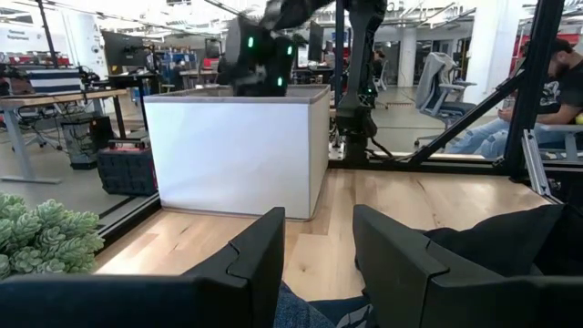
> Depth to the white box at (236, 145), please. Report lengths in centimeters. Leave out the unit.
48.4
> Can you tell how far the point at (304, 231) is from the camera? Report lengths in centimeters. Leave out the unit.
48.1
> The point at (239, 52) or the point at (379, 262), which one's closer?
point at (379, 262)
> hey which is further back, the point at (270, 80) or the point at (26, 22)
point at (26, 22)
> Could you tell me how far apart the white box at (236, 145) and the point at (107, 23) really are? Report lengths in centimeters. Leave out the unit.
521.8
> The point at (240, 166) is how far from the camera? Report lengths in centimeters. Leave out the unit.
49.7
